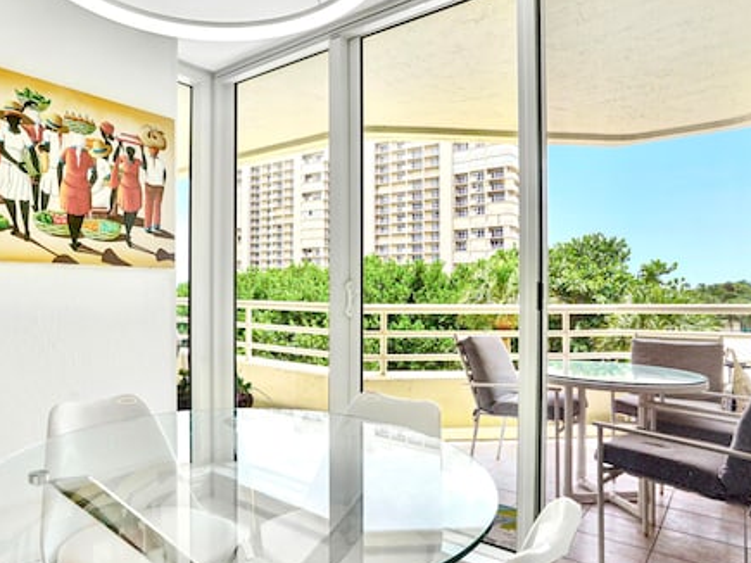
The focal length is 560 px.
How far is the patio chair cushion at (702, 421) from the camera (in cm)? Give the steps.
Edges: (655, 414), (736, 430)
Actual span ≈ 26.6 cm
Span in pixels = sqrt((736 - 655)^2 + (430 - 414)^2) = 83 px
Depth = focal length * actual span / span in pixels = 560 * 26.6 / 83 = 179.5 cm
